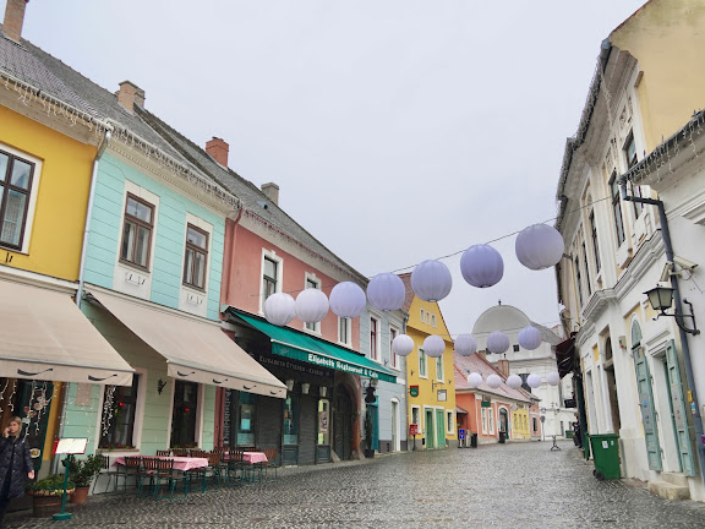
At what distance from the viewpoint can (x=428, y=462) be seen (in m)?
19.7

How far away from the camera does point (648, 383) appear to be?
10406mm

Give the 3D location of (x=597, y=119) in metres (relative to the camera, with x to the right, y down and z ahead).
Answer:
(5.27, -3.11, 11.96)

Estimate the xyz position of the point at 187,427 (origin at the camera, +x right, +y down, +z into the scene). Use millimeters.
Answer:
(-3808, 3785, 13122)

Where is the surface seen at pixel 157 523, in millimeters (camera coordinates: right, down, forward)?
(-2587, 3434, 7526)

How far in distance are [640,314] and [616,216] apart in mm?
2615

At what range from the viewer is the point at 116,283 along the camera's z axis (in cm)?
1161

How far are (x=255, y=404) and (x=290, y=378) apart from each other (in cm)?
194

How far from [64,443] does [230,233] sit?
814 cm

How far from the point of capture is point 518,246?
8864 millimetres

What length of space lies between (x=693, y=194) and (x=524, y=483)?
7194 millimetres

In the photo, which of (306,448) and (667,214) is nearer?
(667,214)

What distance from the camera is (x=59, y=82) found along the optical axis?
12.3 m

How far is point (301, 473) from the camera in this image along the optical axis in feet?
50.9

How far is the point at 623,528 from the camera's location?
6.44 m

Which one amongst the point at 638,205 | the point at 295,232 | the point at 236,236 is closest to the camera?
the point at 638,205

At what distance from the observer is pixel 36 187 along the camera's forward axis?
10275 millimetres

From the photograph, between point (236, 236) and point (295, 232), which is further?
point (295, 232)

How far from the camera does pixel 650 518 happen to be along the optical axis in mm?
7020

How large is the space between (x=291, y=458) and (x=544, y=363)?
4754 cm

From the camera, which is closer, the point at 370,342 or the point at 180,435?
the point at 180,435

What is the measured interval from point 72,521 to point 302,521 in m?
3.25

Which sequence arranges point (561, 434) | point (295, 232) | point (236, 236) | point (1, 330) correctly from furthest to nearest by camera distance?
1. point (561, 434)
2. point (295, 232)
3. point (236, 236)
4. point (1, 330)
